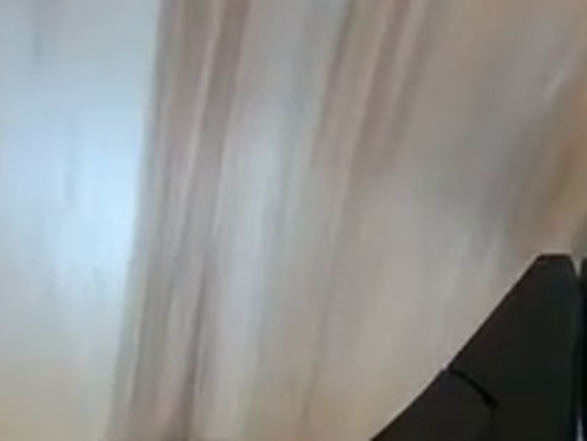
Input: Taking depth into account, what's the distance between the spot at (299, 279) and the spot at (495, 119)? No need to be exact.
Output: 0.03 m
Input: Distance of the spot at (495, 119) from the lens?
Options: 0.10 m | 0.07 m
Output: 0.10 m
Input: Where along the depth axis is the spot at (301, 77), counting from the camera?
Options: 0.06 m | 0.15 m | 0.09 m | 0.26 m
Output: 0.09 m
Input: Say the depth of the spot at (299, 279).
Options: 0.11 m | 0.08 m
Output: 0.11 m
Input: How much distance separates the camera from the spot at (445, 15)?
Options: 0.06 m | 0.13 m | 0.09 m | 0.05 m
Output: 0.09 m
